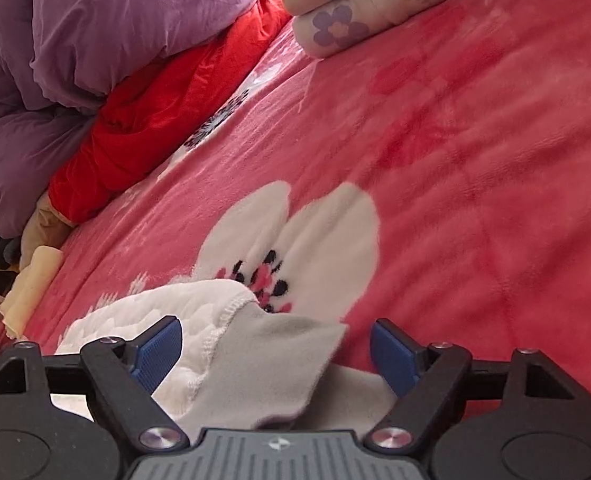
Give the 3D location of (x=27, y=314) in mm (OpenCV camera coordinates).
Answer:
(-448, 129, 542)

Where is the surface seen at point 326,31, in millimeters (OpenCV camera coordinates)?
(33, -206, 351)

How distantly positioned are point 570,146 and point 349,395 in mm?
137

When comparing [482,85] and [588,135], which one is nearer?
[588,135]

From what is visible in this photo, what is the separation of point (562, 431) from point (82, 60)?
0.685m

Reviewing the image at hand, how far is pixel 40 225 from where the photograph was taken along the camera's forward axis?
70.8 cm

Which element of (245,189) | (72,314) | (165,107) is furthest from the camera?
(165,107)

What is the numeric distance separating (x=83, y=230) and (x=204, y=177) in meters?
0.414

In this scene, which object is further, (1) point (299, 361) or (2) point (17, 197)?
(2) point (17, 197)

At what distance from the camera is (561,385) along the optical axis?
0.070 metres

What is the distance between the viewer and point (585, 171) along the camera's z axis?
0.125 m

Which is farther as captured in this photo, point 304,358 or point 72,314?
point 72,314

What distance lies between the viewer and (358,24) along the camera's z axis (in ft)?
1.093

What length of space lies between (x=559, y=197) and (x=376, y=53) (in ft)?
0.755

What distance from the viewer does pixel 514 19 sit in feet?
0.667

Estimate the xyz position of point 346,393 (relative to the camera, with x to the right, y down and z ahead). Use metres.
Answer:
(0.018, 0.053, 0.129)

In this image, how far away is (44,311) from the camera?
20.96 inches

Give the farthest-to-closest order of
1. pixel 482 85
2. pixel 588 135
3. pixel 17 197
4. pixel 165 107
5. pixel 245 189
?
1. pixel 17 197
2. pixel 165 107
3. pixel 245 189
4. pixel 482 85
5. pixel 588 135

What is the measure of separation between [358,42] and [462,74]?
0.583 ft

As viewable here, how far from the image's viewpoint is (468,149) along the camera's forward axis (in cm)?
17.6

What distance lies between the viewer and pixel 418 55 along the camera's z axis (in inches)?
10.07

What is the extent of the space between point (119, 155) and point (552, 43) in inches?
23.61

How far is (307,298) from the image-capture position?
19.7 centimetres
